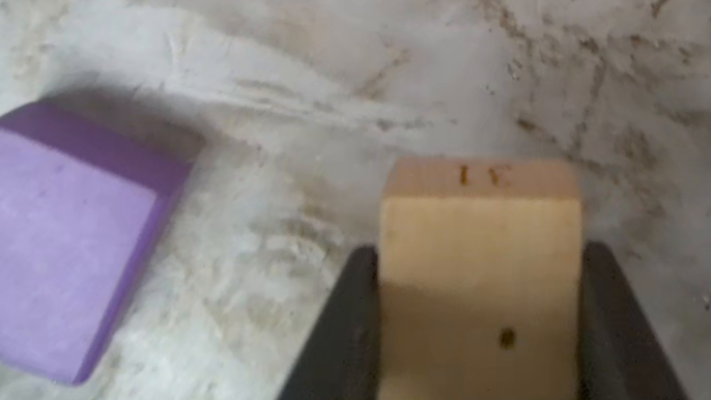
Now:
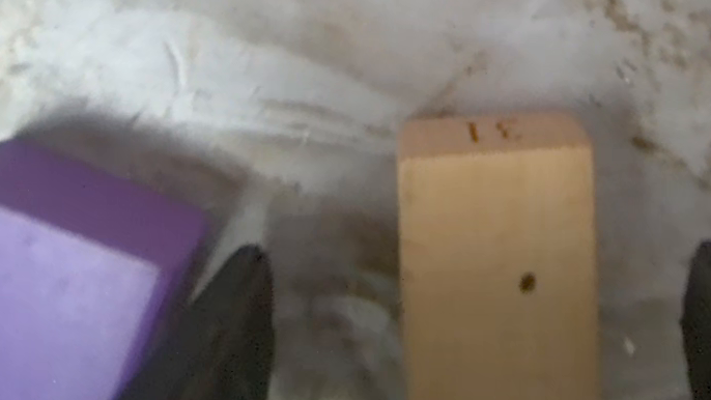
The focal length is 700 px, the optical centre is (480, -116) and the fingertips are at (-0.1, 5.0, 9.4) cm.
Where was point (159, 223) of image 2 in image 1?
[155, 172]
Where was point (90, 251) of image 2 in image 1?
[102, 189]
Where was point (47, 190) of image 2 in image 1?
[70, 140]
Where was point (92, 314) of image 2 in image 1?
[102, 232]
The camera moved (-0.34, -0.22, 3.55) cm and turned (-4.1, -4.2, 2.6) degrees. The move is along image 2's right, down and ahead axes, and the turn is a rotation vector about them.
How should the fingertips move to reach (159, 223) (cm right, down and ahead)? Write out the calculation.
Same point in image 1: (155, 172)
Lens distortion: small
With the camera's turn undone = (155, 172) rotated by (4.1, 4.2, -2.6) degrees = (234, 120)
Disparity in y = 120 − 223 = -103 px
Pixels from centre = 120 − (-116) = 236 px
Depth = (focal length × move down − pixels from centre × move ahead) / disparity = (700 × (-0.22) − 236 × 3.55) / (-103) = (-154 − 837.8) / (-103) = -991.8 / (-103) = 9.6 cm
Right of the camera ≈ -4.4 cm
Down from the camera ≈ 4.4 cm
From the fingertips = (right, down, depth) − fingertips = (-4.4, 4.4, 9.6) − (-0.1, 5.0, 9.4) = (-4.3, -0.6, 0.2) cm
Is that point where the fingertips would close? maybe
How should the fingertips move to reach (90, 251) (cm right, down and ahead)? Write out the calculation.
Same point in image 1: (102, 189)
Lens distortion: small
With the camera's turn undone = (102, 189) rotated by (4.1, 4.2, -2.6) degrees = (187, 136)
Disparity in y = 136 − 251 = -115 px
Pixels from centre = 136 − (-116) = 252 px
Depth = (focal length × move down − pixels from centre × move ahead) / disparity = (700 × (-0.22) − 252 × 3.55) / (-115) = (-154 − 894.6) / (-115) = -1048.6 / (-115) = 9.1 cm
Right of the camera ≈ -5.1 cm
Down from the camera ≈ 4.5 cm
From the fingertips = (right, down, depth) − fingertips = (-5.1, 4.5, 9.1) − (-0.1, 5.0, 9.4) = (-5.0, -0.5, -0.3) cm
Is that point where the fingertips would close? maybe
